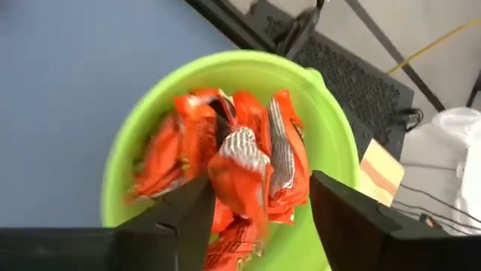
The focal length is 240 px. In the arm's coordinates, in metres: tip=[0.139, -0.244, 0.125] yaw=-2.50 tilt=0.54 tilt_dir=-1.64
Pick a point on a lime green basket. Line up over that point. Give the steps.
Lime green basket: pixel (256, 71)
Where the gripper would land: (202, 160)
Offset right in the picture ≈ 0.007 m
Offset up in the picture ≈ 0.056 m
Picture right, in the arm's axes = (cos(yaw), sin(yaw)) = (cos(-2.50), sin(-2.50)) = (-0.801, -0.598)
Picture up, in the arm's axes = (-sin(yaw), cos(yaw)) = (0.598, -0.801)
Move = offset right × picture right + offset up × picture up = 0.007 × (-0.801, -0.598) + 0.056 × (0.598, -0.801) = (0.028, -0.049) m
Target = tip + move = (0.139, -0.244) + (0.028, -0.049) = (0.167, -0.293) m
Length of the move = √(0.028² + (-0.049)²) = 0.056 m
Lined up before the move (within 0.02 m)? 0.056 ≥ 0.02, so no
